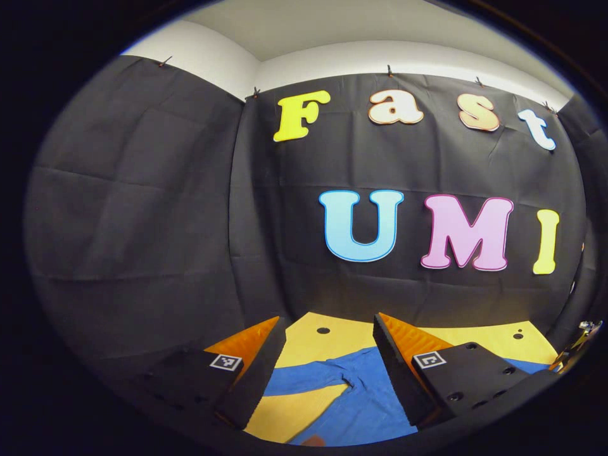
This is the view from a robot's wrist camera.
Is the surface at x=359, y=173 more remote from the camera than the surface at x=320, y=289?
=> nope
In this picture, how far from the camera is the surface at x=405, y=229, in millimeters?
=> 684
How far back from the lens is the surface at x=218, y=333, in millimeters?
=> 830
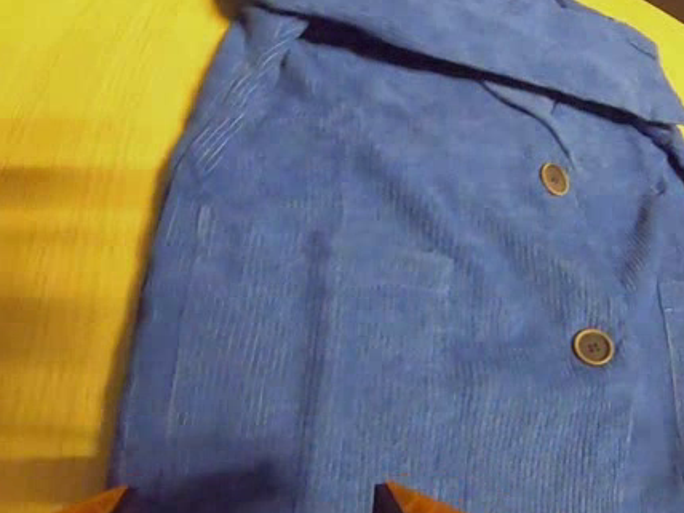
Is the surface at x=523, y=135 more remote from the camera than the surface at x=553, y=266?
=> yep
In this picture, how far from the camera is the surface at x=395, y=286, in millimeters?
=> 212
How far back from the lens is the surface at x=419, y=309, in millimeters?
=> 210
